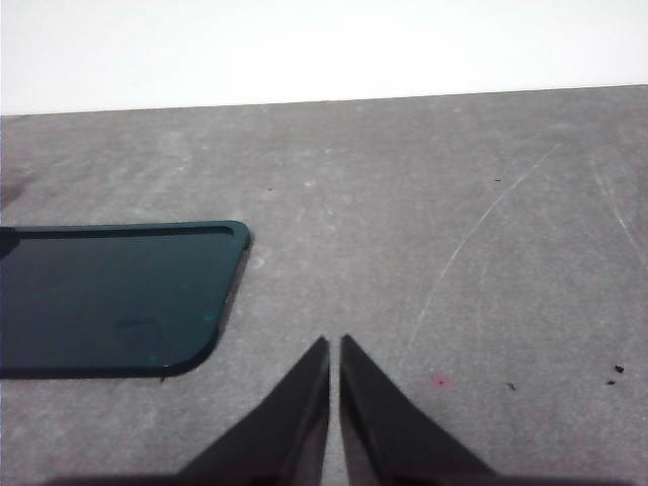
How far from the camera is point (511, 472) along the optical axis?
208 mm

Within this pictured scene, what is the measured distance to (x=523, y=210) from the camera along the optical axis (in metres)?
0.398

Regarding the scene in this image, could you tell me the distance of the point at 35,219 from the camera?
1.421ft

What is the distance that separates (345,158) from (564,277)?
270mm

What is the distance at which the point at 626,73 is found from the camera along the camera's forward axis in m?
0.651

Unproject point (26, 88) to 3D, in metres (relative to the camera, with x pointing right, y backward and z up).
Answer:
(-0.462, -0.692, 0.232)

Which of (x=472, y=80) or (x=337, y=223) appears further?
(x=472, y=80)

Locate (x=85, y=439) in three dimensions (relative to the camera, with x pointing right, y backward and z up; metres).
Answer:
(-0.126, -0.234, -0.102)

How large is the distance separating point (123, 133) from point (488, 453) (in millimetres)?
594

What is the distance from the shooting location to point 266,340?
0.286 m

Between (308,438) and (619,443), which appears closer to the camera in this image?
(308,438)

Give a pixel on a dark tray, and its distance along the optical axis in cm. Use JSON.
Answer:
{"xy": [111, 298], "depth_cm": 32.5}

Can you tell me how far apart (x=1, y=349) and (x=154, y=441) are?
13.4 centimetres

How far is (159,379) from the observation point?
265 mm

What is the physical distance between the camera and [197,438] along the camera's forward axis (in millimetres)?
231

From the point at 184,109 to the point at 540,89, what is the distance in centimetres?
52.9

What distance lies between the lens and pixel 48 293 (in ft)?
1.094

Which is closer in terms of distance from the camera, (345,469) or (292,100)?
(345,469)
